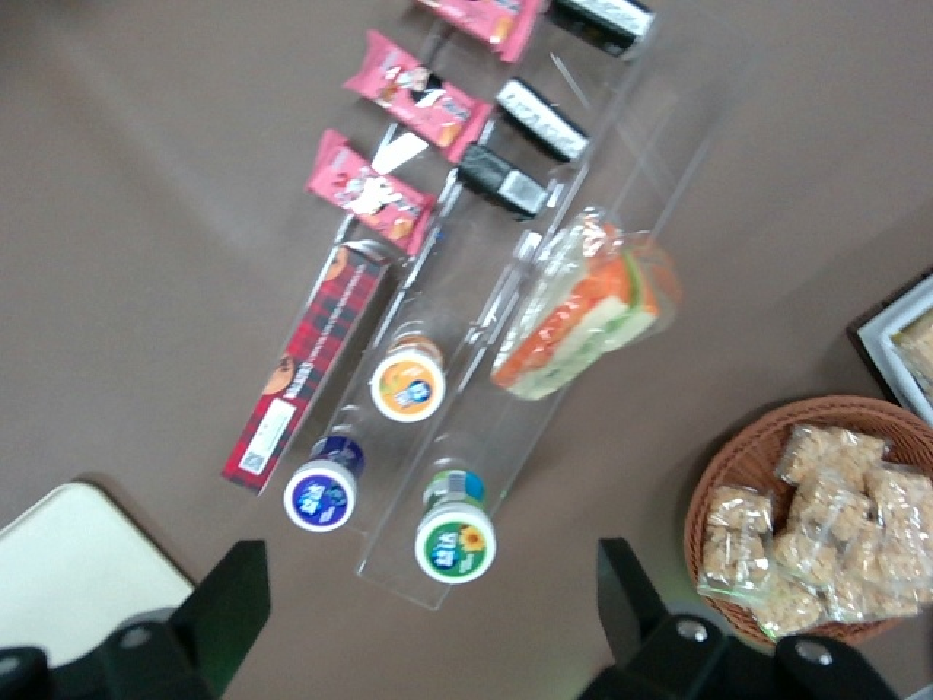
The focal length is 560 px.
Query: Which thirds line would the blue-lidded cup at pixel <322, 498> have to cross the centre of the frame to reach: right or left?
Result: right
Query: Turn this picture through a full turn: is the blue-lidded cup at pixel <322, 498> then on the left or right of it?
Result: left
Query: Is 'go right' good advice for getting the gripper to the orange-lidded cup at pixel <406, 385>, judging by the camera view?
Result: no
